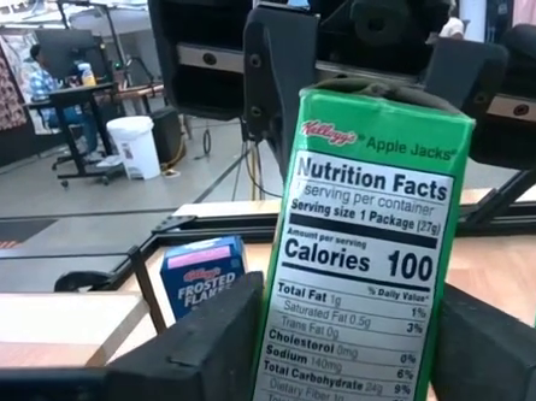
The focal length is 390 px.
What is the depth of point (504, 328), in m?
0.072
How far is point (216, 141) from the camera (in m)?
4.955
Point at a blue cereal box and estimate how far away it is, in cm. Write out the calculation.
Position in the image: (204, 265)
Edge pixels: (164, 287), (244, 259)
Apparent span = √((244 − 164)² + (287 − 259)²) = 85 px
True span ≈ 7.3 cm
Depth = focal length × true span / apparent span = 390 × 7.3 / 85 = 33.5 cm
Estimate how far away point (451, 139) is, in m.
0.083
